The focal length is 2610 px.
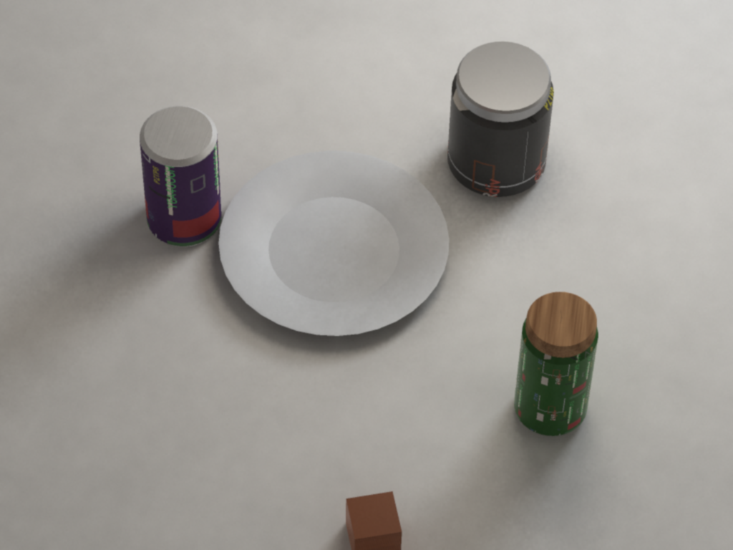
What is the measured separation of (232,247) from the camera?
2277 mm

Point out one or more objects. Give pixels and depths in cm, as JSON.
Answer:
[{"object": "jar", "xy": [555, 364], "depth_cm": 209.1}]

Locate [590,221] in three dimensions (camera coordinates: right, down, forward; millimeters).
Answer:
(198, -47, 2316)

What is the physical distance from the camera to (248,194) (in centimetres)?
231.0

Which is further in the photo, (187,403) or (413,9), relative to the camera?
(413,9)

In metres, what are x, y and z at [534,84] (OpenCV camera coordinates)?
(0.145, -0.165, 2.252)

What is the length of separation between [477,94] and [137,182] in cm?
32.1

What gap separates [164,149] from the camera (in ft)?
7.223

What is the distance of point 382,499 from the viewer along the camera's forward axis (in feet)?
6.893

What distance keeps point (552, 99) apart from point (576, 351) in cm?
28.1

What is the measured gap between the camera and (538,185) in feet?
7.676

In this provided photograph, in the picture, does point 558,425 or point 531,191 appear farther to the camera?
point 531,191

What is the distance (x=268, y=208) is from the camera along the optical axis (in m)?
2.308

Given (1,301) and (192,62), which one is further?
(192,62)

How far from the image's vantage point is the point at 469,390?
221.0 cm

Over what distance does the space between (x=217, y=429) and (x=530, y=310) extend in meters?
0.288

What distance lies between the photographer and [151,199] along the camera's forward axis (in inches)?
88.67

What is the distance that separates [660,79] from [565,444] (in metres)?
0.412
